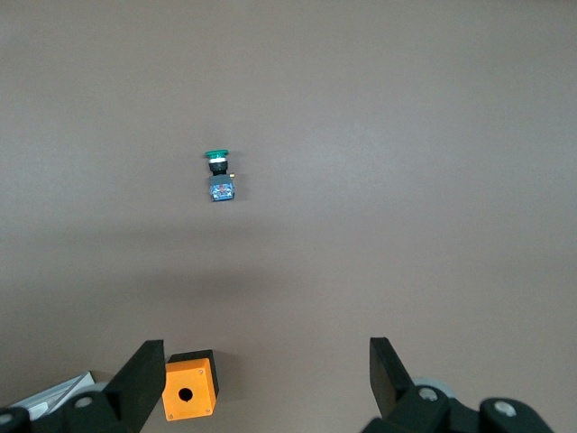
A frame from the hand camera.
Is the orange box at x=191, y=390 less than 0.34 m away from the gripper tips or not? (yes/no)

No

